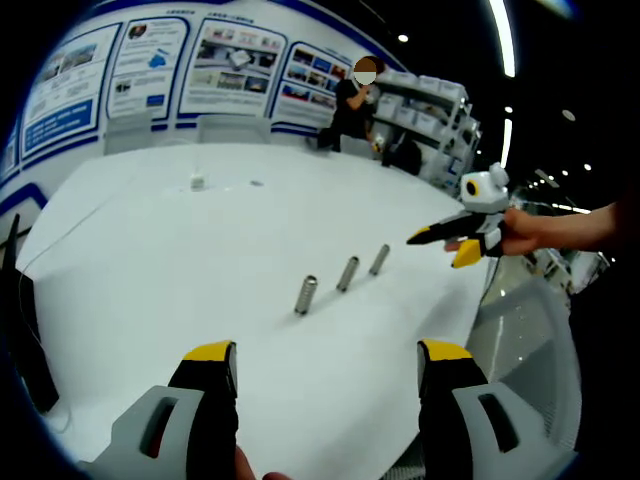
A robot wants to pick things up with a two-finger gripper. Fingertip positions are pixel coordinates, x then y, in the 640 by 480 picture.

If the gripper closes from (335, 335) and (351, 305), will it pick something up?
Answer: No

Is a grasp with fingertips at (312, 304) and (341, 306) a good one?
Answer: No

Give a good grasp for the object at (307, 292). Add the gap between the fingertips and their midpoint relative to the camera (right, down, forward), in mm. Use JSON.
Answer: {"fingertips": [[290, 295], [320, 299]], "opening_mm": 35, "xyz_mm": [-20, 60, 235]}

